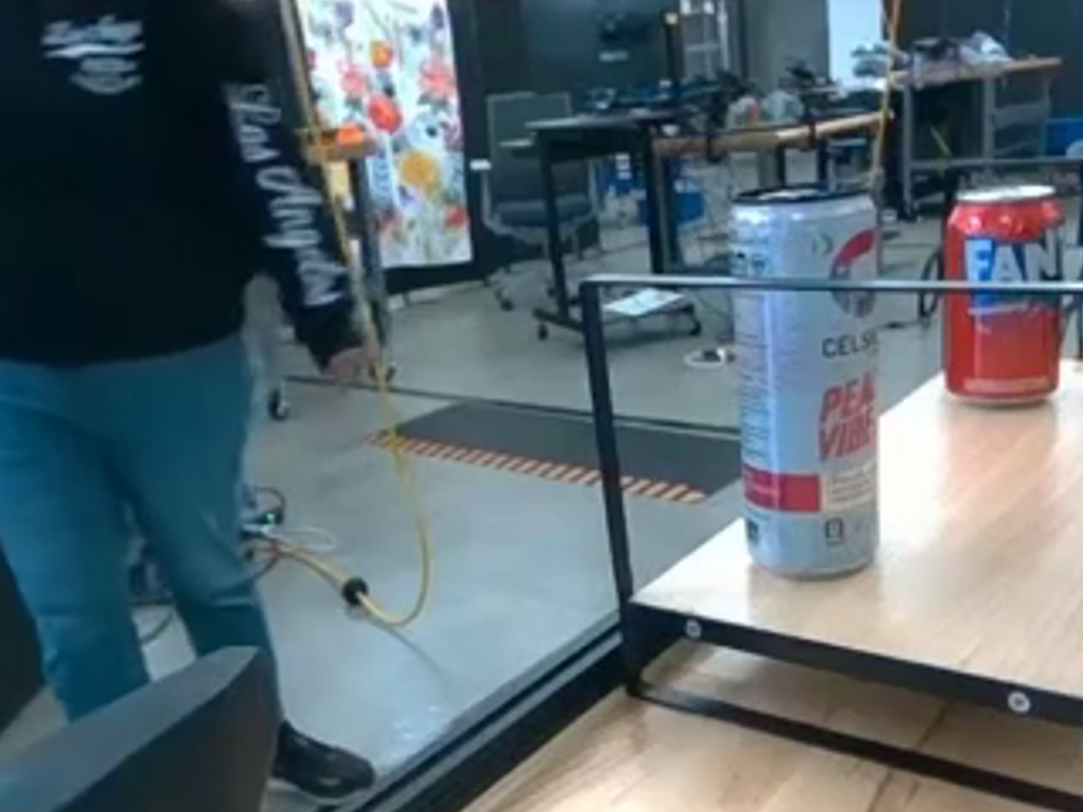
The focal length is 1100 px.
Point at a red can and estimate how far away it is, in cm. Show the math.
Position in the image: (1003, 224)
Edges: (1005, 187), (1005, 400)
Size in pixels = 400 - 187 = 213 px
Actual size ≈ 12.5 cm
Distance = focal length · actual size / size in pixels = 1100 · 12.5 / 213 = 64.6 cm
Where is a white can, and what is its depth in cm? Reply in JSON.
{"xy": [807, 333], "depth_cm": 42.2}
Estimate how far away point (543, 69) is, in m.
4.74
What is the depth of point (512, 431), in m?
3.94
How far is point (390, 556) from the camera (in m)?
3.00
